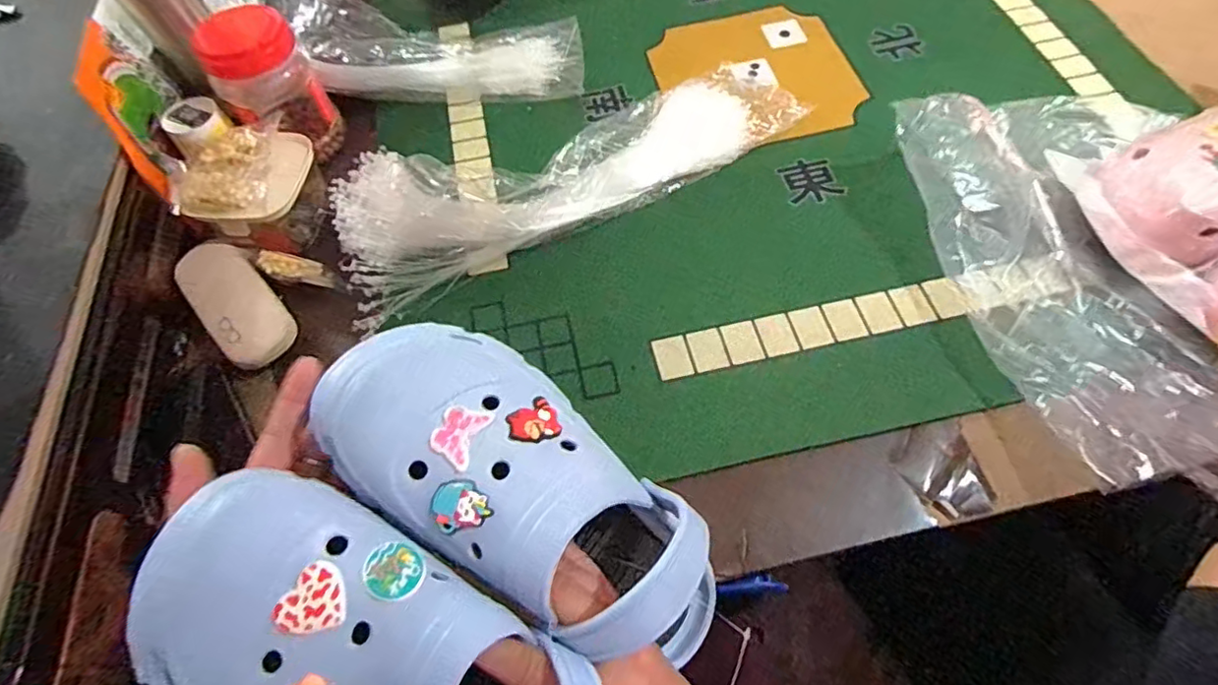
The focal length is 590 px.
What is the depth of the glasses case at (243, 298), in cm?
53.8
